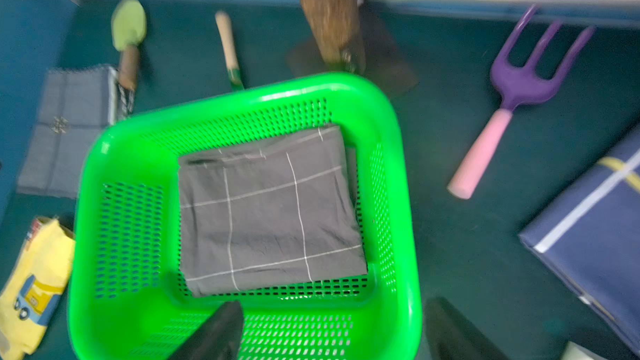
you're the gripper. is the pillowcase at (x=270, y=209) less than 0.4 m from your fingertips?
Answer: Yes
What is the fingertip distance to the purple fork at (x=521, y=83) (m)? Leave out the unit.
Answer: 0.314
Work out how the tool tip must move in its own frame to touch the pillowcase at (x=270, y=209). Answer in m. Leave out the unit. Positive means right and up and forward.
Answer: -0.075, -0.069, 0.194
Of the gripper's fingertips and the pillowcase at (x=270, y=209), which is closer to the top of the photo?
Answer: The pillowcase at (x=270, y=209)
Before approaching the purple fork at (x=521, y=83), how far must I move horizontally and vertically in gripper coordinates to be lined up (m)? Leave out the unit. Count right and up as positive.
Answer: 0.212, 0.068
